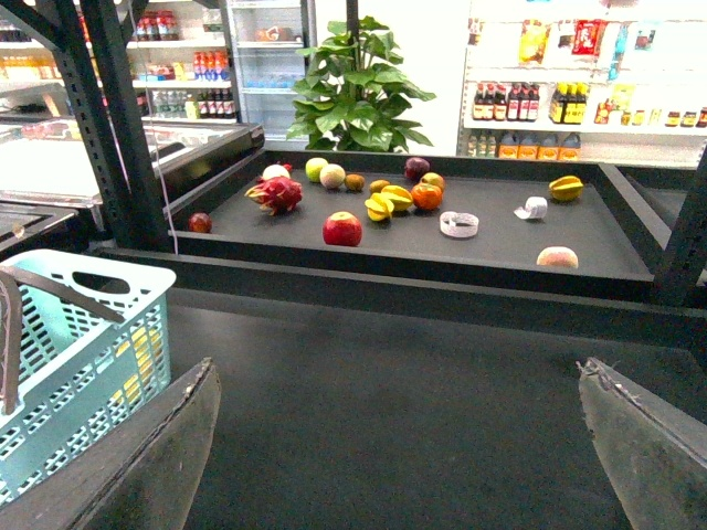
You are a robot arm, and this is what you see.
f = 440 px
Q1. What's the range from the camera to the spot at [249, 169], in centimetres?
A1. 142.4 cm

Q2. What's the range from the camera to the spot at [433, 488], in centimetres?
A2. 52.9 cm

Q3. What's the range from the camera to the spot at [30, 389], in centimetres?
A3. 38.2 cm

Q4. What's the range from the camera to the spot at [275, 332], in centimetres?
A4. 78.2 cm

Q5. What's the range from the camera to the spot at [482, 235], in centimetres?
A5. 110.1 cm

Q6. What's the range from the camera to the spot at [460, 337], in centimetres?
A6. 76.4 cm

